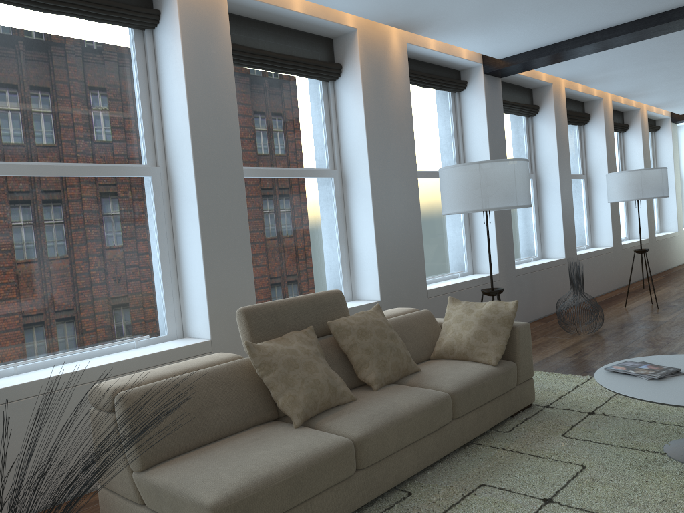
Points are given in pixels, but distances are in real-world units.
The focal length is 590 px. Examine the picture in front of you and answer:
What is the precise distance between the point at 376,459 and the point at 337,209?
112 inches

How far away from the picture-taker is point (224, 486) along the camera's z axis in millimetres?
2239

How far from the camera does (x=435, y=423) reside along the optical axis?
3.11m

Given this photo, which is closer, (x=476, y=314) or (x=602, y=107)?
(x=476, y=314)

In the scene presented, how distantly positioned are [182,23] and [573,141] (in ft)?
23.5

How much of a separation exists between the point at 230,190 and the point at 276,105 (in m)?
1.15

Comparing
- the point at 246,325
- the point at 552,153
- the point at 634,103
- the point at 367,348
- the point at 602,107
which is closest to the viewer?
the point at 246,325

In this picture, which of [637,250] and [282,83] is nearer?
[282,83]

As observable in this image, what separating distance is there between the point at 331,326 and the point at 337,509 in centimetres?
110

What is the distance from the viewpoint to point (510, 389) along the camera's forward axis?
3.72 metres

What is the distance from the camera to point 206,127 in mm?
3888

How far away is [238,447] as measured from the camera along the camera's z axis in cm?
262

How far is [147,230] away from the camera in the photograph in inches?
154

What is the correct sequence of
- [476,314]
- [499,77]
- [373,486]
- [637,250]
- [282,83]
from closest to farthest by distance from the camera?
1. [373,486]
2. [476,314]
3. [282,83]
4. [499,77]
5. [637,250]

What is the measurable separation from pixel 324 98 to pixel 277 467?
362cm

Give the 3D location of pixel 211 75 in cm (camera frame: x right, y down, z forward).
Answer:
(-87, -120, 393)

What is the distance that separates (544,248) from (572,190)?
901 millimetres

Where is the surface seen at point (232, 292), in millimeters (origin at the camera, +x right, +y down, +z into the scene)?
(-737, 241, 3996)

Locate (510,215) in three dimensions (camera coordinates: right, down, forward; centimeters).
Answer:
(196, -48, 689)

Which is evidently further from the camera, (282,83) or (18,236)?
(282,83)

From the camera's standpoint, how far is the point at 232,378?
2937 millimetres

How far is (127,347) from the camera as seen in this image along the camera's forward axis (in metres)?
3.78

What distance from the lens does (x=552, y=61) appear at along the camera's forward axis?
6.29 m
